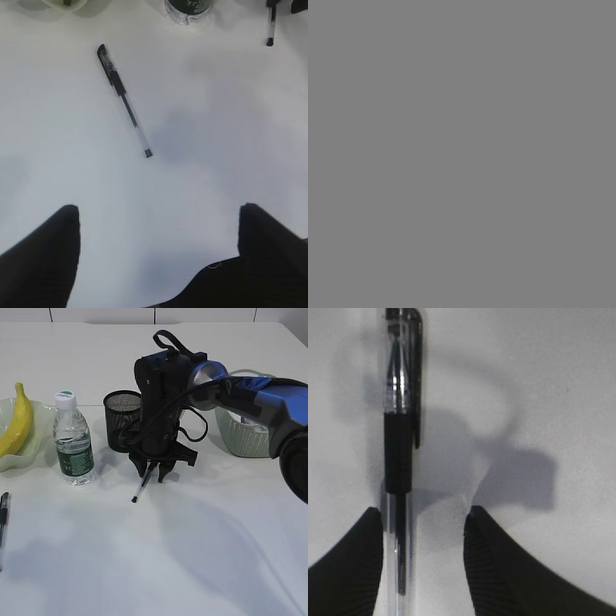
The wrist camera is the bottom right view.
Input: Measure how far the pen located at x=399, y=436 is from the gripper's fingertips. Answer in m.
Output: 0.032 metres
